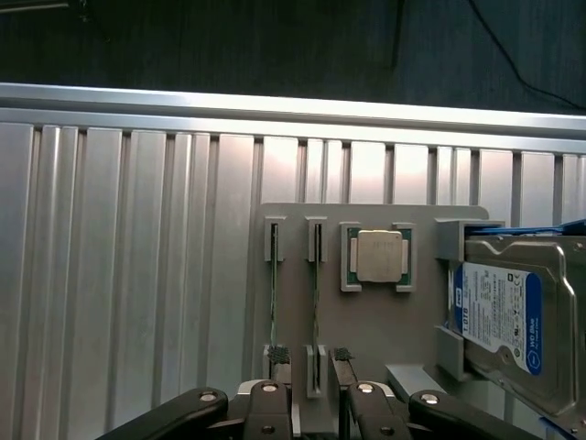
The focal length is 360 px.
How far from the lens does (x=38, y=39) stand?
3.821 ft

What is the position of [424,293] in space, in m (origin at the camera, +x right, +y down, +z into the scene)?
(0.117, 0.061, 0.318)

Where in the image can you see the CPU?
(378, 255)

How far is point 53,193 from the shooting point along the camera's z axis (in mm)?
320

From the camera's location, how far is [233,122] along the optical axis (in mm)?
326

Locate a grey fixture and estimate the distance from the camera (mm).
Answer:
(367,320), 315 mm

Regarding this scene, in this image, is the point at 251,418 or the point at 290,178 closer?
the point at 251,418

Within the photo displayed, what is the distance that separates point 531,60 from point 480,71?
0.635 ft

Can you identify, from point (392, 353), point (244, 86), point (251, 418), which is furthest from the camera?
point (244, 86)

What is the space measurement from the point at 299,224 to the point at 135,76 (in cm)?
110.5

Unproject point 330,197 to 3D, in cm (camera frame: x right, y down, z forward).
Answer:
(3.5, -2.4, 32.6)

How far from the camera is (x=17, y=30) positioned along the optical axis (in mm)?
1166

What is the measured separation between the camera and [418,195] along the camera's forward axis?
0.33 m

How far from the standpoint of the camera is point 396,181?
0.33m

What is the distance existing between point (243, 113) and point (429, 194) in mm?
187

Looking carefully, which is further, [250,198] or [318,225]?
[250,198]

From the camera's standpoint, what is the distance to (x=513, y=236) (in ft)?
0.75

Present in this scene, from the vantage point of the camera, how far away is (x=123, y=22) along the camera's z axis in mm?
1180

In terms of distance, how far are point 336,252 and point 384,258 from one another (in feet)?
0.13
